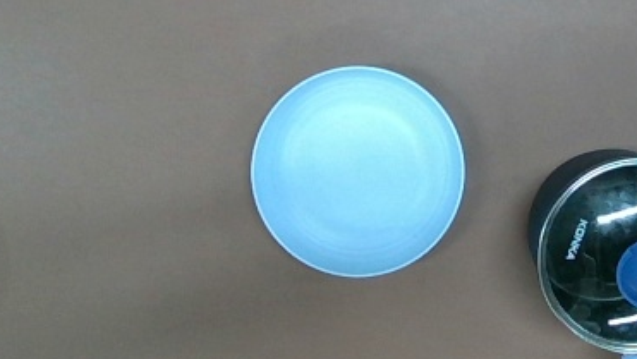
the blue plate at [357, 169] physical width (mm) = 200
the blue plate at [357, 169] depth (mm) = 632
